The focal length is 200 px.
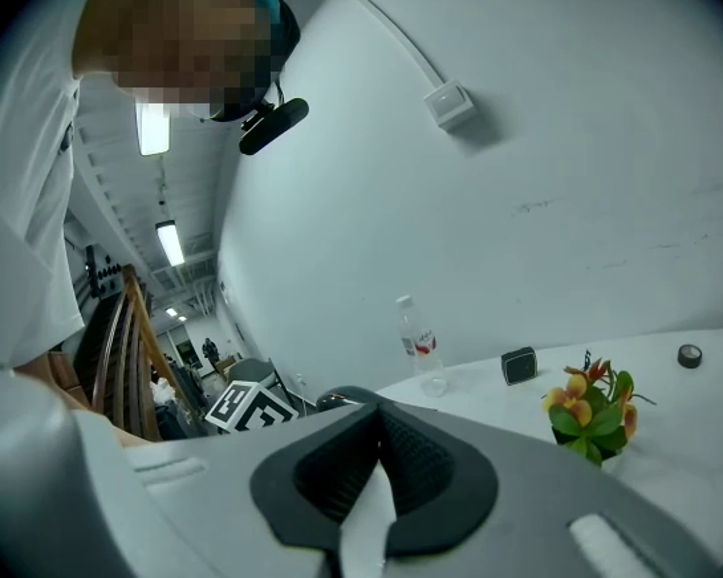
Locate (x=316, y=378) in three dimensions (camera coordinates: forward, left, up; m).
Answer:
(1.401, 0.345, -0.664)

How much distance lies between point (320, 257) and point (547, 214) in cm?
77.7

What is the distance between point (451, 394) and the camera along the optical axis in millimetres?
368

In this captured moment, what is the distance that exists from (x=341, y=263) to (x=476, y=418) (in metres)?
0.649

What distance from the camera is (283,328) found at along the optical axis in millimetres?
1509

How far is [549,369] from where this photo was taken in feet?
0.924

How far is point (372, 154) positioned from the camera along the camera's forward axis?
0.522 meters

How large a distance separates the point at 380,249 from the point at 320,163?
40.7 centimetres

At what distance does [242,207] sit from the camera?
140.5 centimetres

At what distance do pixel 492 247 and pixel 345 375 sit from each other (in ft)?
3.171

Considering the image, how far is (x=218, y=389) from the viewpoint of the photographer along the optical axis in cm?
355.5

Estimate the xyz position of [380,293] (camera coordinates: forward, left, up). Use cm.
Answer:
(67.4, -6.2, -1.5)

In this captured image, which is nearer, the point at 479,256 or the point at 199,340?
the point at 479,256

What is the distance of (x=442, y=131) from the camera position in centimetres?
37.4

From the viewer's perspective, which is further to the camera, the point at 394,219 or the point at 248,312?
the point at 248,312

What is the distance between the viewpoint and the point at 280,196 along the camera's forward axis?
944 millimetres

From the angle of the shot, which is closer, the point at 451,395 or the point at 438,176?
the point at 451,395

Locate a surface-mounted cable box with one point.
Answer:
[449, 101]
